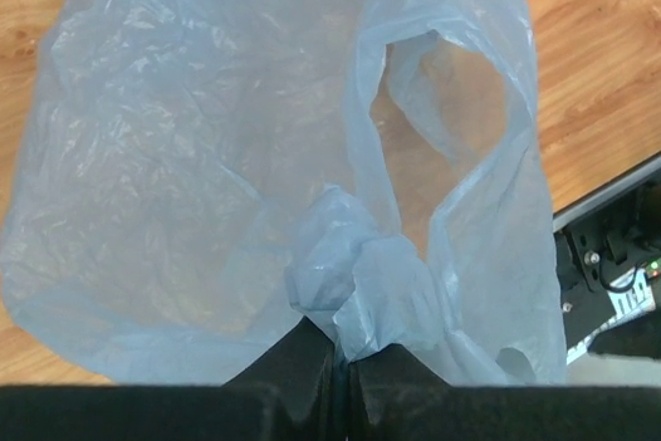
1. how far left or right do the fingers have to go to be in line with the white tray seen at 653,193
I'd need a view that shows the white tray, and this one doesn't.
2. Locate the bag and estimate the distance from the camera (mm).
218,138, 345 mm
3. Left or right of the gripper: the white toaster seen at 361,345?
I can't see the white toaster here.
